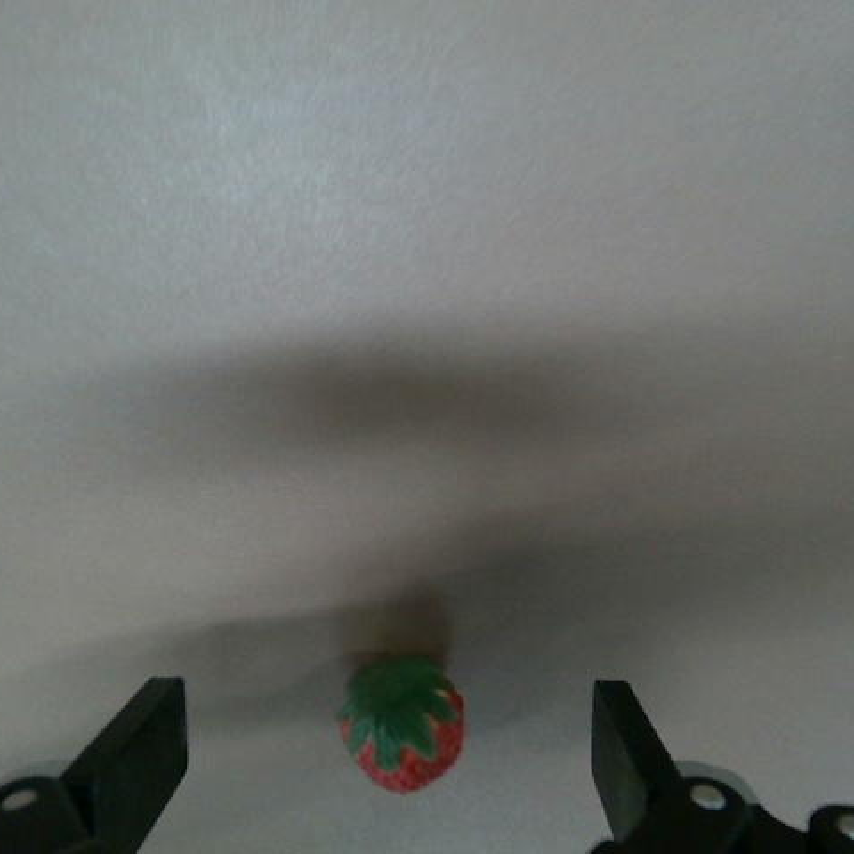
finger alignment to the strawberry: 0.003 m right, 0.003 m down
